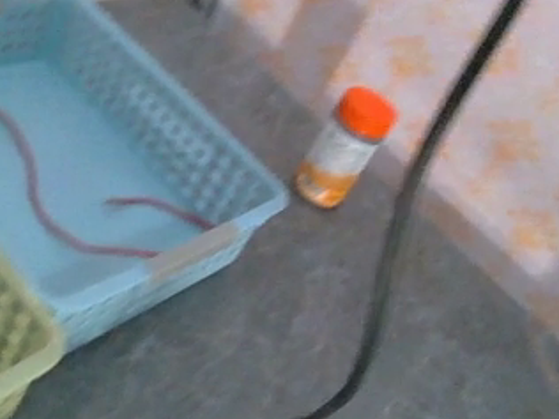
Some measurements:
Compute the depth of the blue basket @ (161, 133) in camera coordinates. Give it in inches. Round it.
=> about 22 in
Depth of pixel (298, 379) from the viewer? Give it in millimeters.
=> about 508 mm
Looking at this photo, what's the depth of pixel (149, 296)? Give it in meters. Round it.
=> about 0.47 m
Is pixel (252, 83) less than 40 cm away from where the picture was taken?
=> no
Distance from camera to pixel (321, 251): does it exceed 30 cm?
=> yes
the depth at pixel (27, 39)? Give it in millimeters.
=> about 601 mm
